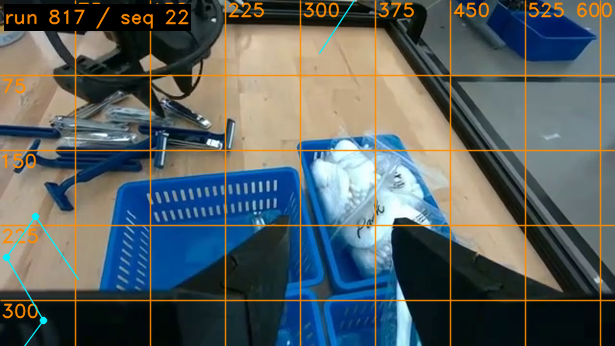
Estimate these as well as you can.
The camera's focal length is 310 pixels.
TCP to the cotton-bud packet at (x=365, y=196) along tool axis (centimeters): 15.0
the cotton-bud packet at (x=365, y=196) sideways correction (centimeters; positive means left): -3.7
